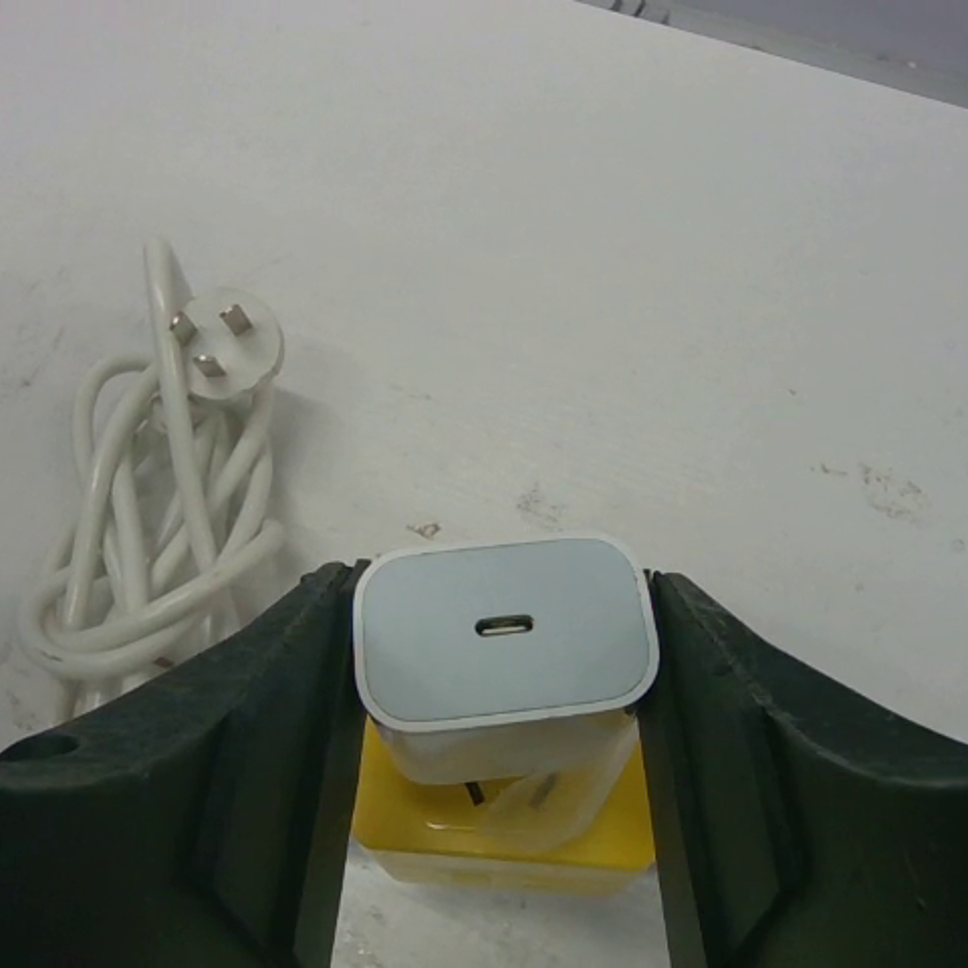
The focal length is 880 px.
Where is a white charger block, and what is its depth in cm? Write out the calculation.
Pixel: (505, 630)
Edges: (355, 673), (658, 646)
Apparent size = √((658 - 355)² + (673 - 646)²) = 304 px
Physical size ≈ 4.2 cm
Depth = focal length × physical size / apparent size = 880 × 4.2 / 304 = 12.2 cm
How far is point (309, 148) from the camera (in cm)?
37.6
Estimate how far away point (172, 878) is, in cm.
6.9
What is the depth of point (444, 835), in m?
0.171
